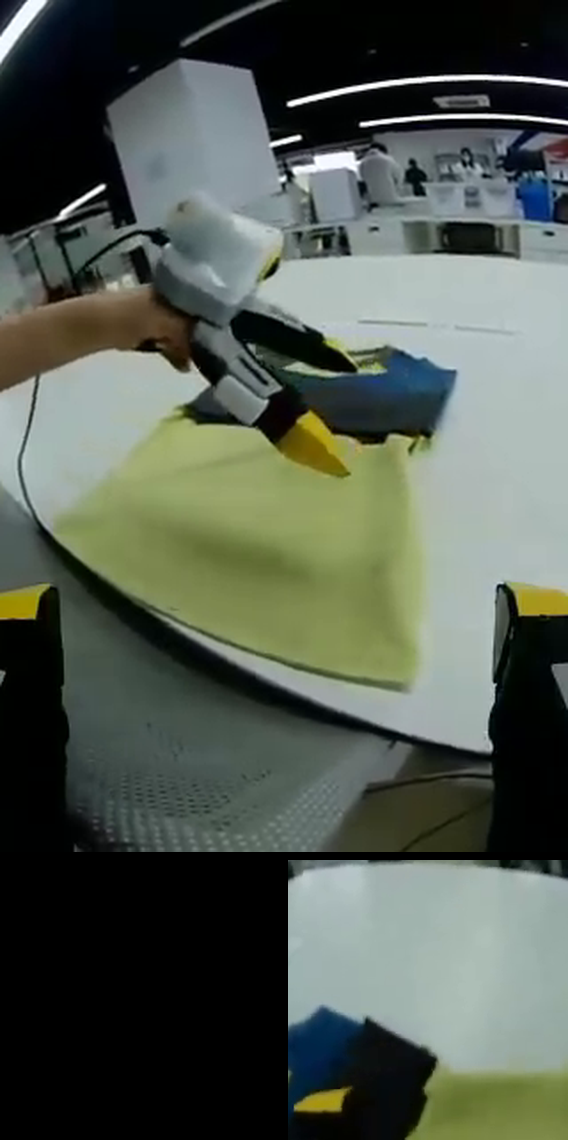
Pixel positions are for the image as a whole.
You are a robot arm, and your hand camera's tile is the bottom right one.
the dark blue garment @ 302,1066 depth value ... 225 mm.
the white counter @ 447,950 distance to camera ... 328 mm.
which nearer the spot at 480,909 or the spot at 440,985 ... The spot at 440,985.
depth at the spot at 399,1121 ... 174 mm.
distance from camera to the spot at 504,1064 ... 203 mm.
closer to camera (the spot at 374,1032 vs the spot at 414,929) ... The spot at 374,1032.
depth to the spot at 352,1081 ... 203 mm.
